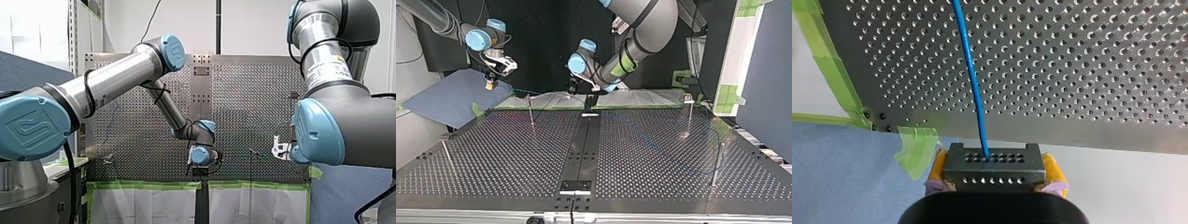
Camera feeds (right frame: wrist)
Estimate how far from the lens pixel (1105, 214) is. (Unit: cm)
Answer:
74.1 cm.
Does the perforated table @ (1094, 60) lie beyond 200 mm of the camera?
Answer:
Yes.
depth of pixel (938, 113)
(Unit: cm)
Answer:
45.3 cm.
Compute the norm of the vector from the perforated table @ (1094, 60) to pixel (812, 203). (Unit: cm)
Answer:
71.3 cm.
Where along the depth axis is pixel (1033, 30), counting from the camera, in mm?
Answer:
330 mm.
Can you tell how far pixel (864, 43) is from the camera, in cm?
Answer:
37.9 cm.
